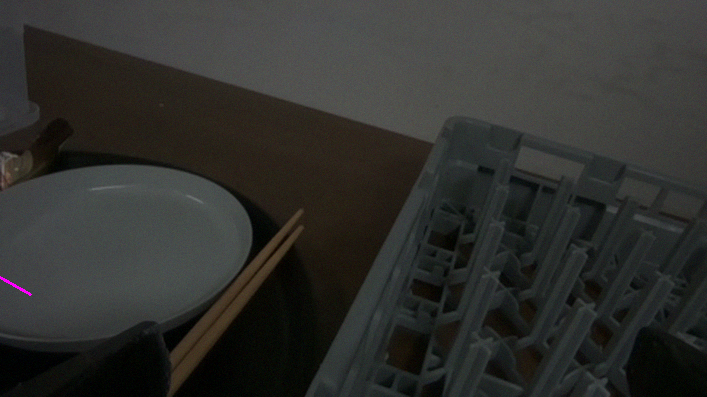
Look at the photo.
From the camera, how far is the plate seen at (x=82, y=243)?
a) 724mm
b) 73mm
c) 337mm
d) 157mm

c) 337mm

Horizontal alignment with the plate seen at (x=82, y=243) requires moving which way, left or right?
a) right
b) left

b) left

